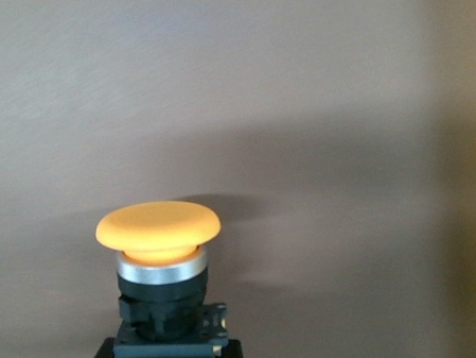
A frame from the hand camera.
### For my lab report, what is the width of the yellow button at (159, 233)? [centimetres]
Around 3.9 cm.

